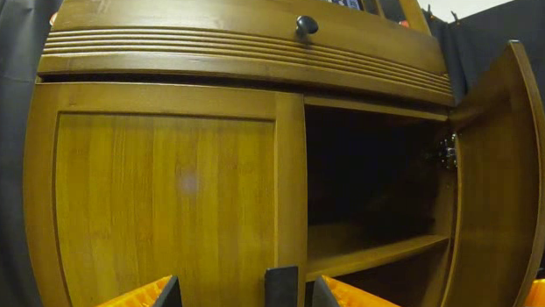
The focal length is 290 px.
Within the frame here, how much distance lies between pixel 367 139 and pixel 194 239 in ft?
1.518

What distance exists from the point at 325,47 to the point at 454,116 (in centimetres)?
24.3

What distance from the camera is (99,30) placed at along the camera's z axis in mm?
212

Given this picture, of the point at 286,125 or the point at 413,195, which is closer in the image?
the point at 286,125

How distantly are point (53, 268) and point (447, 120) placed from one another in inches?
21.27

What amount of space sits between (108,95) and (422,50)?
0.431 meters

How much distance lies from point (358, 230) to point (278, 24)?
1.390ft

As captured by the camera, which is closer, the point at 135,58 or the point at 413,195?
the point at 135,58

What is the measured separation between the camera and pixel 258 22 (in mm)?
274

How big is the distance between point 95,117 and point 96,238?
0.119 meters

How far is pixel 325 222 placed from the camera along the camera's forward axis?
1.959 feet

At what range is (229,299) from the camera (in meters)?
0.228

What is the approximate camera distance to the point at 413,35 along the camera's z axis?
0.366m

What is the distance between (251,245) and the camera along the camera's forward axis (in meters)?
0.244

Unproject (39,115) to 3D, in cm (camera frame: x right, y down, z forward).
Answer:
(-20.4, -3.8, 18.2)

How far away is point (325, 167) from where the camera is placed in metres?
0.648

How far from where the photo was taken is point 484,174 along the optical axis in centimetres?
31.3

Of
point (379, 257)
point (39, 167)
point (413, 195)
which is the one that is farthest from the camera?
point (413, 195)

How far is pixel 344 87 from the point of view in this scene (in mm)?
299

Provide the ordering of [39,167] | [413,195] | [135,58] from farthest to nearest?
[413,195] > [135,58] > [39,167]

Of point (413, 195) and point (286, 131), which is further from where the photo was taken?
point (413, 195)

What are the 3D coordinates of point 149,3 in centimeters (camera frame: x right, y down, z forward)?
(-12.7, -18.2, 23.5)

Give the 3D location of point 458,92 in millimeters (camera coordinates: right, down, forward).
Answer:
(824, -298, 1008)
